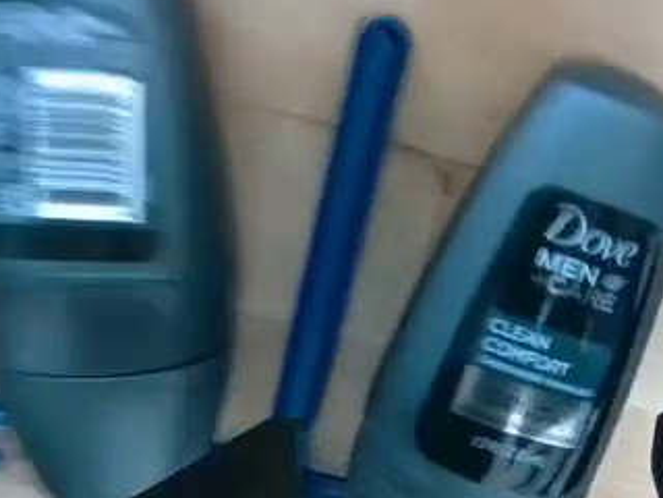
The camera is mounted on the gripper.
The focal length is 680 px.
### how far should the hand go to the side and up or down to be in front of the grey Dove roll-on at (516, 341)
right 0.5 centimetres, up 1.5 centimetres

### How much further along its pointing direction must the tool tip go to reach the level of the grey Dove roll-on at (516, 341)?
1.1 centimetres

